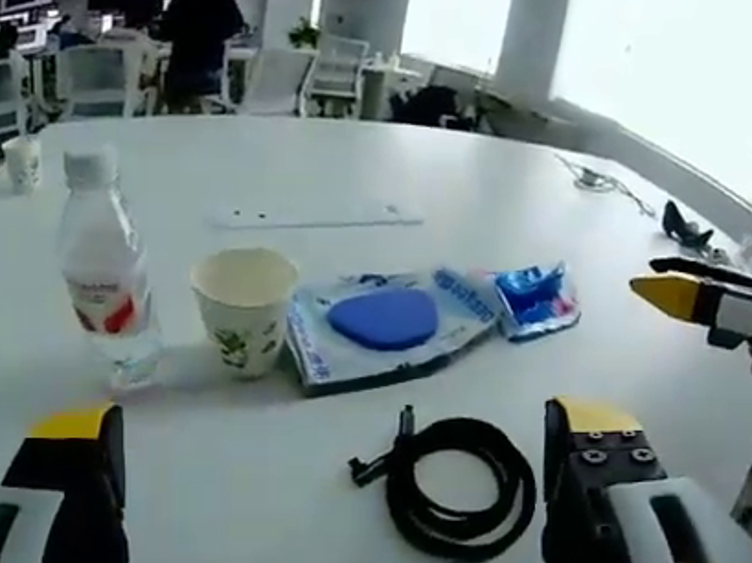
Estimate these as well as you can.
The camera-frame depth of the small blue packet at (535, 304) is 40.0 cm.
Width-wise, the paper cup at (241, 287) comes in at 5.8 cm.
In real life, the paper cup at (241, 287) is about 9.6 cm long.
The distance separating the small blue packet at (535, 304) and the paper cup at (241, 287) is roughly 33.2 cm.
